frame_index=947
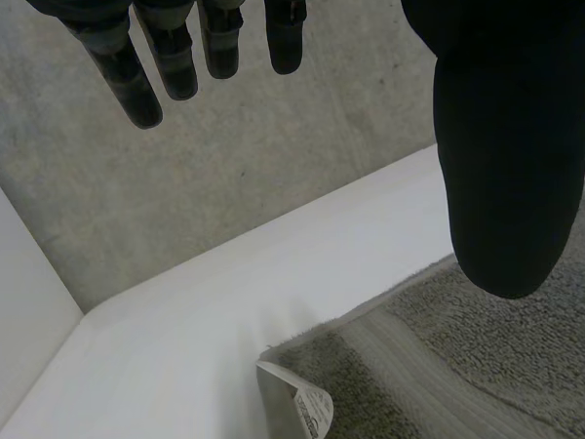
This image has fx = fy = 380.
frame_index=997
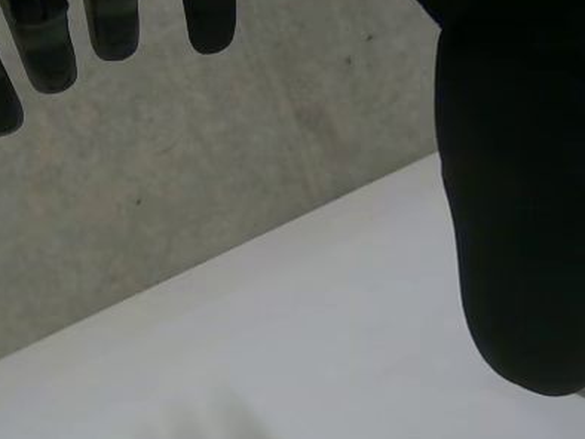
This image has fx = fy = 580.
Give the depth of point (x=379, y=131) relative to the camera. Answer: Roughly 77.5 centimetres.
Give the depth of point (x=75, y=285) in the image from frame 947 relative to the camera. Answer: The depth is 66.9 centimetres.
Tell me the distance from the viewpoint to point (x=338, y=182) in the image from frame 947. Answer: Depth: 73.1 centimetres.
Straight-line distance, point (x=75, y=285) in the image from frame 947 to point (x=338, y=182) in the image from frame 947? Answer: approx 50.4 centimetres
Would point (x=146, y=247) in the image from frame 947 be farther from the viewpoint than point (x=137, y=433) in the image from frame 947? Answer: yes
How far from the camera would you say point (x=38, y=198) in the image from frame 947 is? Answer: Looks like 63.1 centimetres.
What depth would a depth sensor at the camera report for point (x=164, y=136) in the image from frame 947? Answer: Its depth is about 65.2 centimetres.
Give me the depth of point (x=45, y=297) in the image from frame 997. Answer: The camera is 65.7 centimetres from point (x=45, y=297) in the image from frame 997.
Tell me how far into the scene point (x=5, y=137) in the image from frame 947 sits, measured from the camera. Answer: I'd say 60.4 centimetres.
